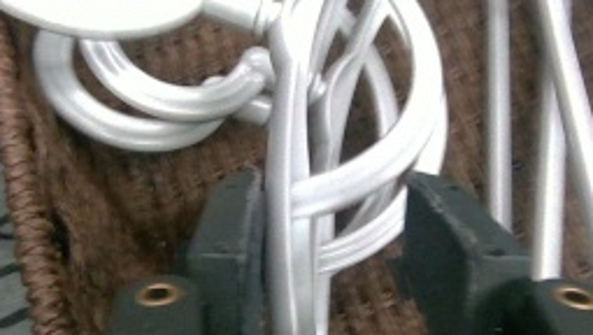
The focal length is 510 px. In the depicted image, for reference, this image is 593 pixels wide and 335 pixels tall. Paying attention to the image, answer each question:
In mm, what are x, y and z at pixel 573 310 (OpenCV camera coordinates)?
(36, 19, 66)

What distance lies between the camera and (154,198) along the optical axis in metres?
0.224

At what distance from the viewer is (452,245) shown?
0.268ft

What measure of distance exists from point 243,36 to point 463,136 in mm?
121

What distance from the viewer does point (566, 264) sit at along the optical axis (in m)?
0.220

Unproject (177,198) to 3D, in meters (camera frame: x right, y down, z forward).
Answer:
(-0.053, 0.014, 0.224)

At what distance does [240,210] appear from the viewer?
0.092 m

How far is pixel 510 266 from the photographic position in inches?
2.94

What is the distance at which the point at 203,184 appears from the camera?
22.7 centimetres

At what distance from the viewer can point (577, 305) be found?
0.067m

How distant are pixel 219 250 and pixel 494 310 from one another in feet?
0.140

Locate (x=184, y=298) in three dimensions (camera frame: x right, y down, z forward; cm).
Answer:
(-1.6, 1.8, 7.0)

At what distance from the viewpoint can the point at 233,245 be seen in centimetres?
8.0

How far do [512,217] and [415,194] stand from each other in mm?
149

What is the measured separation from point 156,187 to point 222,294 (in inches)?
6.26

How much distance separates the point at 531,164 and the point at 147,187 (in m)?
0.179

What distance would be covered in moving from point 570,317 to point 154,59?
230 millimetres

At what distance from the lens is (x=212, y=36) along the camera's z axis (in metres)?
0.260
